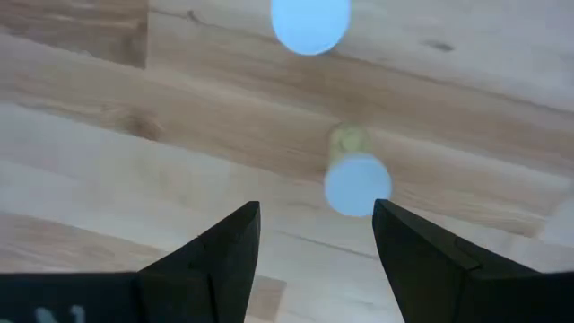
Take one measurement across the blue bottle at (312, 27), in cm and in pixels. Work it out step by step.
Actual size ≈ 2.4 cm
Opposite edges: (273, 27), (348, 27)
Size in pixels = 348 − 273 = 75 px
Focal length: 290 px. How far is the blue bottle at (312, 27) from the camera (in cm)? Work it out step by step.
Distance = focal length × actual size / size in pixels = 290 × 2.4 / 75 = 9.3 cm
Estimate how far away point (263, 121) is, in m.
0.171
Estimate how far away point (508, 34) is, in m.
0.141
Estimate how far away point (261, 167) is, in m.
0.183
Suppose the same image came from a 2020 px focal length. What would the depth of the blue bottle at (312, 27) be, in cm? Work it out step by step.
Distance = focal length × actual size / size in pixels = 2020 × 2.4 / 75 = 64.6 cm
